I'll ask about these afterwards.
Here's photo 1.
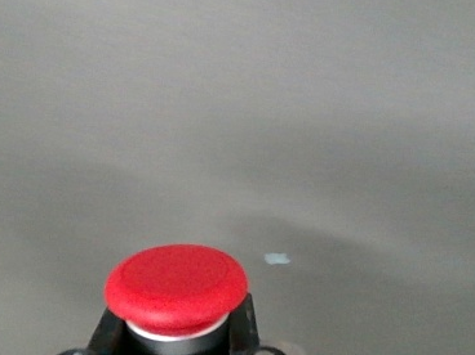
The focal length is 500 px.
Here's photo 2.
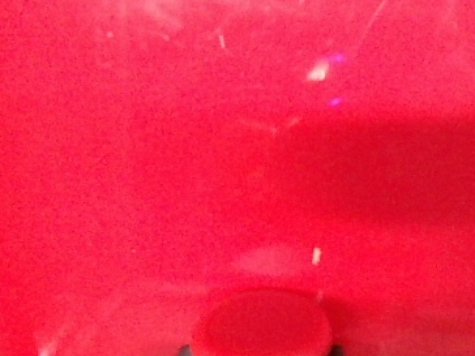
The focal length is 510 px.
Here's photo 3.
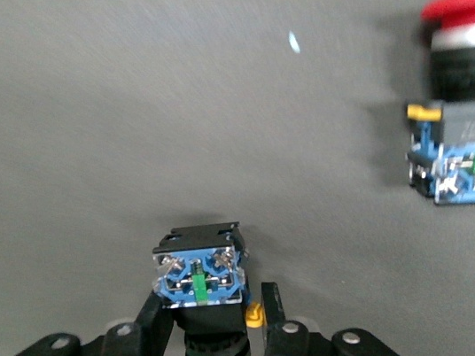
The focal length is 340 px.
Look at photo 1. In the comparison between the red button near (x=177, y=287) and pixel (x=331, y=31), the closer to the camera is the red button near (x=177, y=287).
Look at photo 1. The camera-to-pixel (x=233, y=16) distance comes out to 224 mm.
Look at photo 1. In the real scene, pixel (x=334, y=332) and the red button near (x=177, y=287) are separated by 155 mm, point to point.
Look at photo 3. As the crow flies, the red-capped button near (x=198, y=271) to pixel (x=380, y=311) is 105 mm.
